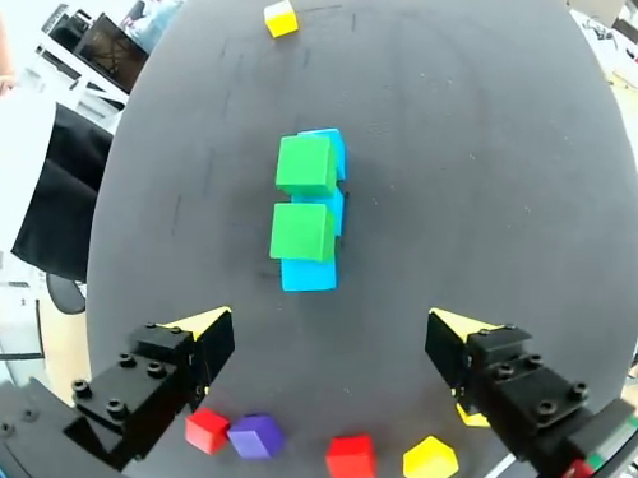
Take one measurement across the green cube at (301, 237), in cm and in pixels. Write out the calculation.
Actual span ≈ 3.0 cm
Edge pixels: (301, 259), (303, 205)
Apparent span = √((303 - 301)² + (259 - 205)²) = 54 px
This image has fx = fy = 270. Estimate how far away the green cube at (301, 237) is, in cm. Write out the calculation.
Distance from the camera = focal length × actual span / apparent span = 270 × 3.0 / 54 = 15.0 cm
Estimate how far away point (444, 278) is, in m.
0.17
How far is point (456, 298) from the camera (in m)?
0.17
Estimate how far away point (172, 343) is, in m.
0.06
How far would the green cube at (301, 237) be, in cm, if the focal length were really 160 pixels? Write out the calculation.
Distance from the camera = focal length × actual span / apparent span = 160 × 3.0 / 54 = 8.9 cm
